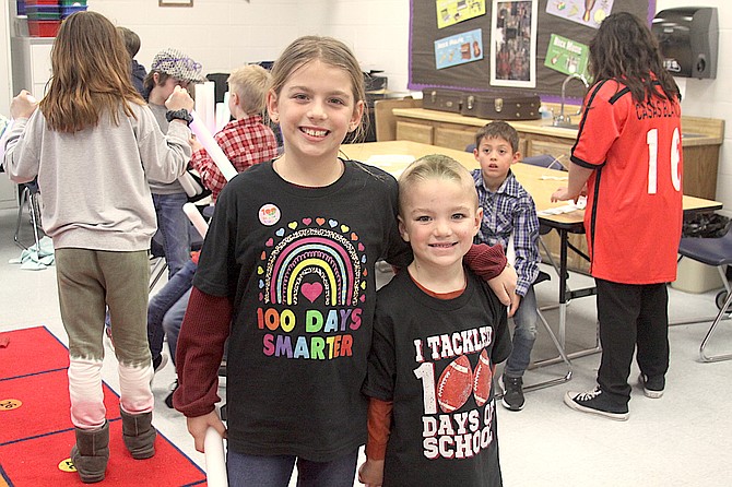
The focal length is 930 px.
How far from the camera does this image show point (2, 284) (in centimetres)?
529

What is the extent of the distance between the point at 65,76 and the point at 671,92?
211 centimetres

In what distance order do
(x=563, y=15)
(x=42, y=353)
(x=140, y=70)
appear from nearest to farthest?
(x=42, y=353) → (x=140, y=70) → (x=563, y=15)

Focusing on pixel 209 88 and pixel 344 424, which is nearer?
pixel 344 424

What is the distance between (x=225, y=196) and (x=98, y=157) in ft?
3.99

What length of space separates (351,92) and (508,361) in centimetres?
219

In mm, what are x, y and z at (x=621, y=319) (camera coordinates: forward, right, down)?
(3471, 951, 283)

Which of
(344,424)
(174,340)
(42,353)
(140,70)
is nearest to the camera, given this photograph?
(344,424)

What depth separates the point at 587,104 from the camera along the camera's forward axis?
11.1 ft

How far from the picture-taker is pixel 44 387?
3703mm

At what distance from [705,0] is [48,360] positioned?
3973 millimetres

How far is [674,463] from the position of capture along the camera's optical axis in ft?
10.3

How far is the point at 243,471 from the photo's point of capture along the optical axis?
169 cm

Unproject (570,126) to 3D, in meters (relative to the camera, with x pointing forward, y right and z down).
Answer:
(5.79, 1.27, -0.73)

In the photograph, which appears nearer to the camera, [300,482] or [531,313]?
[300,482]

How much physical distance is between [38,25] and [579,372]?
460cm

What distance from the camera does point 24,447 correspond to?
315 cm

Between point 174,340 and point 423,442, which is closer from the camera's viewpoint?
point 423,442

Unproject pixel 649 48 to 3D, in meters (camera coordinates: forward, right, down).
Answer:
(3.34, 1.02, -0.70)

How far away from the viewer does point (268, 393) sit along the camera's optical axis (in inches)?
65.1

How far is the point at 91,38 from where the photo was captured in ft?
8.76

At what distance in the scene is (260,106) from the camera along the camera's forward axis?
348 cm

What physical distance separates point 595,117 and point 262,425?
210 cm
